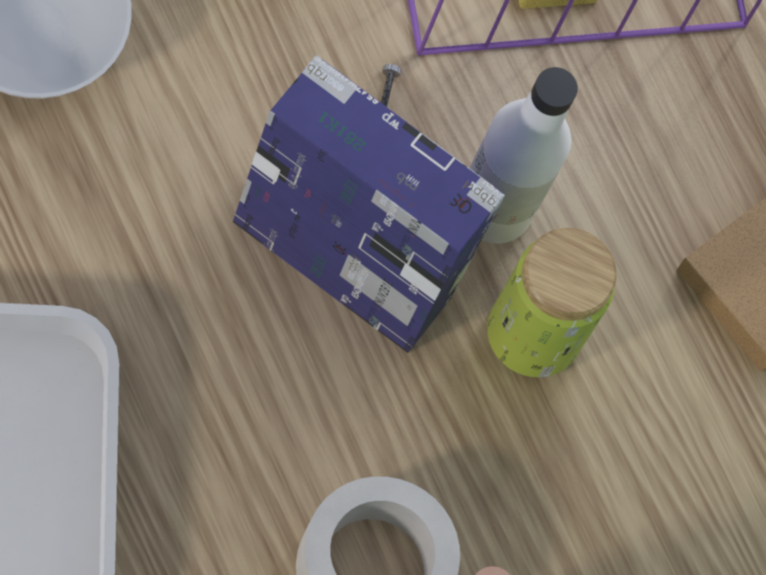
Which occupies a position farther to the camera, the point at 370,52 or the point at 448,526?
the point at 370,52

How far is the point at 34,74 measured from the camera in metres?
2.658

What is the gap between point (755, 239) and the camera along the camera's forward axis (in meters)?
2.680

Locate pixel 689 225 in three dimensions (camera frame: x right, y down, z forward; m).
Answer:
(0.233, -0.047, 2.707)

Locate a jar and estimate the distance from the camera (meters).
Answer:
(552, 302), 2.518 meters

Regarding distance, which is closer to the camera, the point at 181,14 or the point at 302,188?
the point at 302,188

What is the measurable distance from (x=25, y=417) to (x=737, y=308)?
53.7 centimetres

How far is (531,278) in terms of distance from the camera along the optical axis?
99.28 inches

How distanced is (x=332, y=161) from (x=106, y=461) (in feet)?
0.910

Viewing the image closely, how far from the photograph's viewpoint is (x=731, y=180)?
8.942ft

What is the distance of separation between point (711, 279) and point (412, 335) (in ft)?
0.774

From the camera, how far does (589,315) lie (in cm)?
252.7

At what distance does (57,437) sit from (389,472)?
244 mm

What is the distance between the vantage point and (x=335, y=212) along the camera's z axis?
2515mm

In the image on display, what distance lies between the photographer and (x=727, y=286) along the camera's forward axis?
2663mm

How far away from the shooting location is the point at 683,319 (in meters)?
2.680

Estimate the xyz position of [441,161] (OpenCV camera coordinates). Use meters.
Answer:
(0.041, -0.087, 2.456)

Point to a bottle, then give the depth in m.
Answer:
[526, 152], 2.530 m
